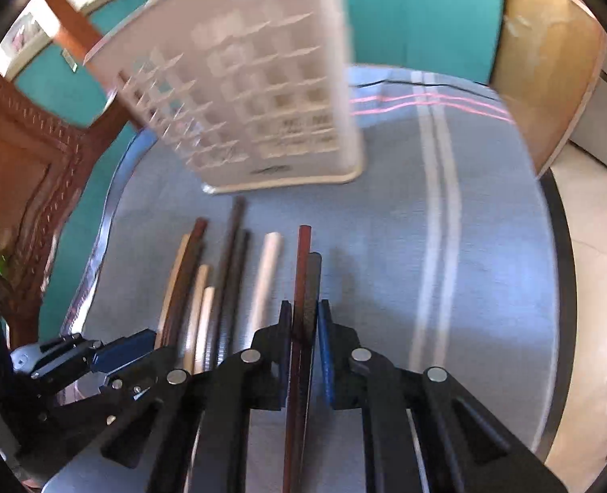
1. Guess how far the spot at (317, 78) is from the lens.
I'd say 9.8 centimeters.
2. From where this photo was taken, how far away is the spot at (146, 214)?
That's 19.7 centimeters.
3. how far away is the spot at (390, 420) from the camera in this shot
4.9 centimeters.
4. I want to know how far the spot at (195, 336) is from the camera.
Roughly 14.5 centimeters.
5. distance the spot at (390, 420) and the spot at (195, 336)
They're about 13.6 centimeters apart.
